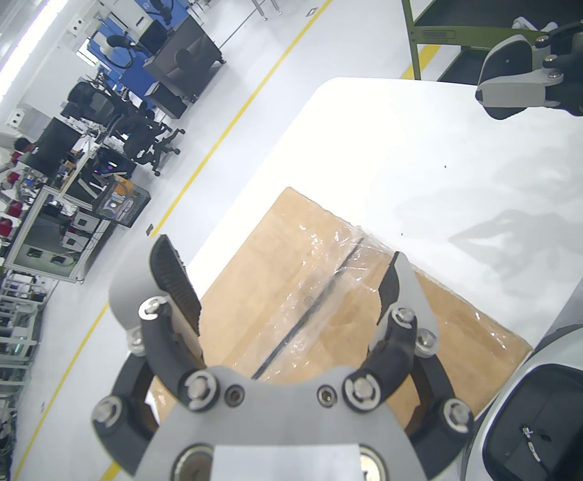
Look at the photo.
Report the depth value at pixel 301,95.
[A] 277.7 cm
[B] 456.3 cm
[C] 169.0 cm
[C]
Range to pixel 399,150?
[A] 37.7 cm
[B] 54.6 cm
[A]
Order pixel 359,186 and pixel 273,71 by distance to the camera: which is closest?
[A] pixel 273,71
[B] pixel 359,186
[B]
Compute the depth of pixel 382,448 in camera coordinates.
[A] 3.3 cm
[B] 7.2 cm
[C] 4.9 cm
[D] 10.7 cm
[C]
